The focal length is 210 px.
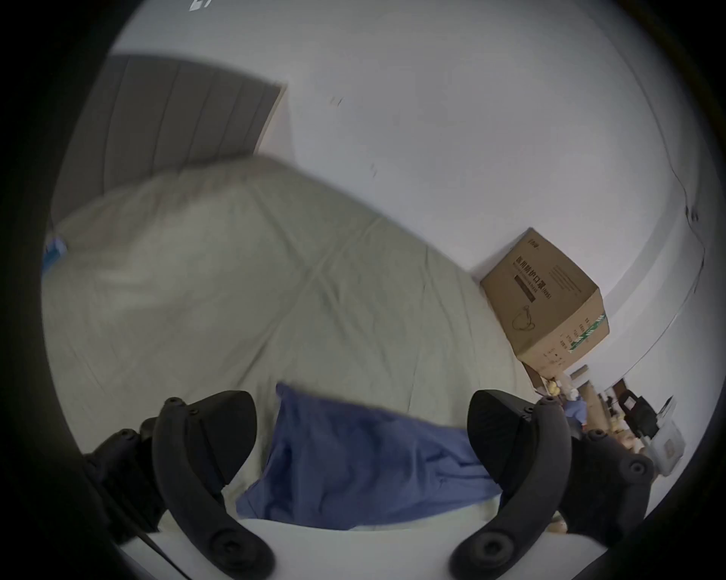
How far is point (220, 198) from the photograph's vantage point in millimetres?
432

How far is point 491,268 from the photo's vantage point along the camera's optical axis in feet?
3.986

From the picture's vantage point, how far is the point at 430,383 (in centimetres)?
39.0

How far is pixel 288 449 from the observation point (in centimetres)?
19.0

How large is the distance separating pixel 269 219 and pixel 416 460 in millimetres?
578

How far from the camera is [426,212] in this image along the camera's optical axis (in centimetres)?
103.9

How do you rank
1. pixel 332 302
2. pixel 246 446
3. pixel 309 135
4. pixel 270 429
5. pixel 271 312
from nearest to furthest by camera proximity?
pixel 246 446 < pixel 270 429 < pixel 271 312 < pixel 332 302 < pixel 309 135

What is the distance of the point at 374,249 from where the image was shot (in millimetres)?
672

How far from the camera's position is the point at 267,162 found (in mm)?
790

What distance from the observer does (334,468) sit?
19.8cm

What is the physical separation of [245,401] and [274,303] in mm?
266

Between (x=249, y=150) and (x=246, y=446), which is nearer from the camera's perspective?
(x=246, y=446)

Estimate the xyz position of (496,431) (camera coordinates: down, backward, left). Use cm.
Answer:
(5.6, -6.2, -5.3)

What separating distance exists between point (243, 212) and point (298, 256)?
191mm

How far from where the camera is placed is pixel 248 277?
0.332m

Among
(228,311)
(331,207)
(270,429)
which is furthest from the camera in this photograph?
(331,207)

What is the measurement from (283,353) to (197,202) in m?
0.412

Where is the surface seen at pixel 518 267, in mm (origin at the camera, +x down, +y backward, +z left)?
(-129, -1008, -880)

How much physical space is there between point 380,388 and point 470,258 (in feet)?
3.665

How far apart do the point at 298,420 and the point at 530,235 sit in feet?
4.632

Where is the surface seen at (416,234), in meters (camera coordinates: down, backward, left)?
(-0.308, -1.122, -0.292)

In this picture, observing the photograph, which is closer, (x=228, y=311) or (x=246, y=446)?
(x=246, y=446)
